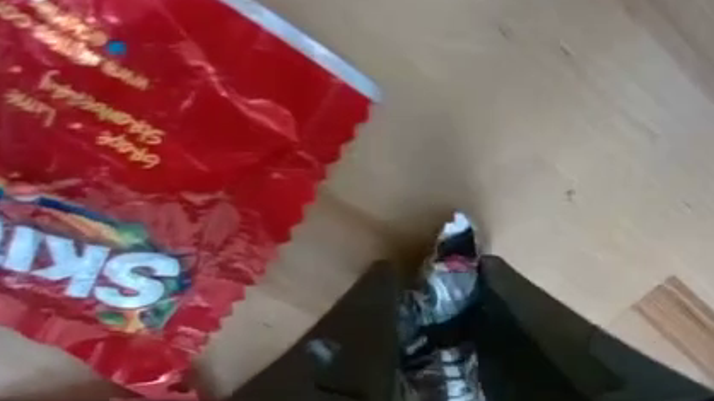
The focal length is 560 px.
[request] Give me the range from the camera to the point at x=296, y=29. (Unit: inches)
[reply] 3.3
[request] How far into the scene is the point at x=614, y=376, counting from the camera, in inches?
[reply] 2.4
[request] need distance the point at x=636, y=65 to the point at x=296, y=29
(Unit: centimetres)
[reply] 5.6
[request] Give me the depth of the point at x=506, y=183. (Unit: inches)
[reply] 3.9
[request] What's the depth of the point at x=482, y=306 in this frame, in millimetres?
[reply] 95
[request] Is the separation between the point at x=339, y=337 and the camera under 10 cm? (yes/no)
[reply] yes
